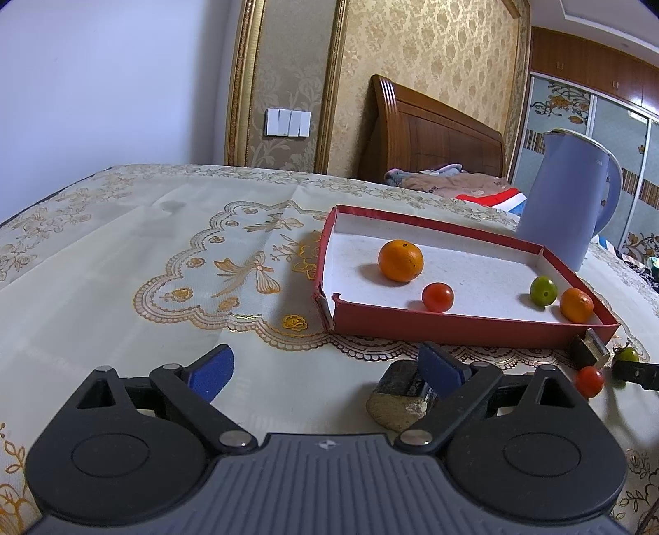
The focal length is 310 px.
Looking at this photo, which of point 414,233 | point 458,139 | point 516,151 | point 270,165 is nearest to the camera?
point 414,233

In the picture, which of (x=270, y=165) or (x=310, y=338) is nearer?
(x=310, y=338)

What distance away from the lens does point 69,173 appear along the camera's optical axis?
0.584 metres

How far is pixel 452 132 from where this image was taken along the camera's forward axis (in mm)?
1532

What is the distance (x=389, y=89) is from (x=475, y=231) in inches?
40.97

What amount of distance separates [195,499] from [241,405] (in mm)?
119

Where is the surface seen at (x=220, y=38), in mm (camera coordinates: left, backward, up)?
(323, -696, 720)

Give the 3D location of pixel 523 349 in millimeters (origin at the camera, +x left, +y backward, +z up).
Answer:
(-171, -224, -66)

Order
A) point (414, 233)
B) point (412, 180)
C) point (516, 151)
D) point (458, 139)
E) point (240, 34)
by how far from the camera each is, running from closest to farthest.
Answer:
point (414, 233), point (240, 34), point (412, 180), point (458, 139), point (516, 151)

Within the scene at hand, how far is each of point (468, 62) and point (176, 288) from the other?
2161mm

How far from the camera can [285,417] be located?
5.96 inches

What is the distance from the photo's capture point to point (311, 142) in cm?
102.1

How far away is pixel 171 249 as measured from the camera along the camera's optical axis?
288 millimetres

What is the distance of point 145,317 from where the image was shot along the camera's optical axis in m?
0.198

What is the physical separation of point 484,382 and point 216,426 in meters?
0.076

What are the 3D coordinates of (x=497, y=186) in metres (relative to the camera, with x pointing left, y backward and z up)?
(-0.999, -1.558, 0.513)

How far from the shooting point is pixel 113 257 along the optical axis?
0.258m

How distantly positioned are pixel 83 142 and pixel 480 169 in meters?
2.223

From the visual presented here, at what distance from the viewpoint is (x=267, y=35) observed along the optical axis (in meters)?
0.714

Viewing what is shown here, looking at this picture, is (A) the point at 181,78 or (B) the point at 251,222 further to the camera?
(A) the point at 181,78

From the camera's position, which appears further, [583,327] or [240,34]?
[240,34]

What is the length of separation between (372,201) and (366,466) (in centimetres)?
50.5

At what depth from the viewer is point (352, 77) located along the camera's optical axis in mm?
1043
